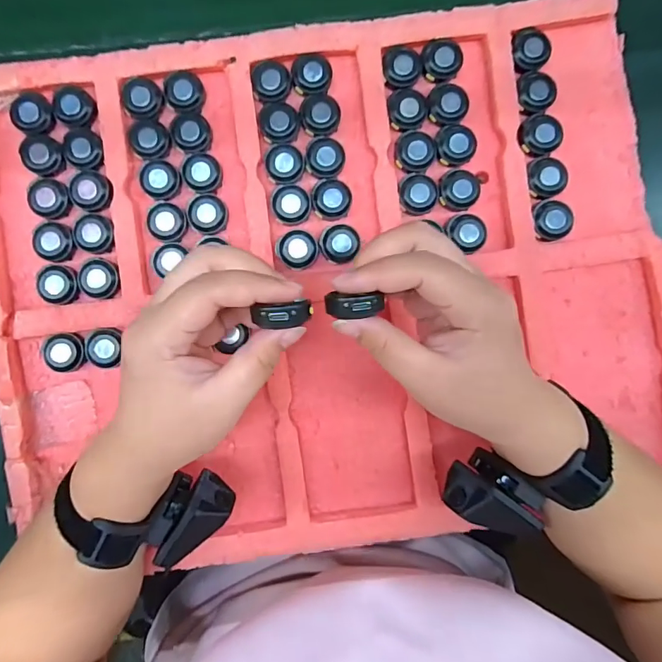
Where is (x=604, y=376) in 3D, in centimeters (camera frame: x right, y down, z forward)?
(20.6, 3.3, 36.6)

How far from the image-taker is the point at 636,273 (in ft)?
1.182

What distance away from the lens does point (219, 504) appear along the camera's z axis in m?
0.281

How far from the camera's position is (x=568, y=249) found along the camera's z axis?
347 mm

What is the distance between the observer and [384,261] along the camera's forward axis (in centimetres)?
21.0

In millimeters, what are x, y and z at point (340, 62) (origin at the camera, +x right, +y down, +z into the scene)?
(7, -204, 327)

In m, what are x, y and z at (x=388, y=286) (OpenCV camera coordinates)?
(0.026, -0.021, 0.210)

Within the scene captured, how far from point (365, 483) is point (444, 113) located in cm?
28.4

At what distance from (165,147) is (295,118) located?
0.099 metres

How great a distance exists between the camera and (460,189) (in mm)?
334

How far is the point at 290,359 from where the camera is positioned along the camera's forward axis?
0.341 m

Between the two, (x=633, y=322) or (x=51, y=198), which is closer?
(x=51, y=198)

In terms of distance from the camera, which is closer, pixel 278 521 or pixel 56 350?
pixel 56 350

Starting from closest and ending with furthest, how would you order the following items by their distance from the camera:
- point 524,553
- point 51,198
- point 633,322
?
point 51,198 → point 633,322 → point 524,553

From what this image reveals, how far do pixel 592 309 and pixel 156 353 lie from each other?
1.060ft

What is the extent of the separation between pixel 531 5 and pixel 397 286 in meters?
0.280

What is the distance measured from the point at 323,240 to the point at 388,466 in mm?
178

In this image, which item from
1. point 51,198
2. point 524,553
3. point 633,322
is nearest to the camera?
point 51,198

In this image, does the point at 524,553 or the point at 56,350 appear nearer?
the point at 56,350

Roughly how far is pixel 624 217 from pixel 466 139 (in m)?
0.135

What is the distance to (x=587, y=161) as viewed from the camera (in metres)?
0.350

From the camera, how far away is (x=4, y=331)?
1.003ft

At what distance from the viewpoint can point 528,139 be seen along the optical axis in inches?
13.36
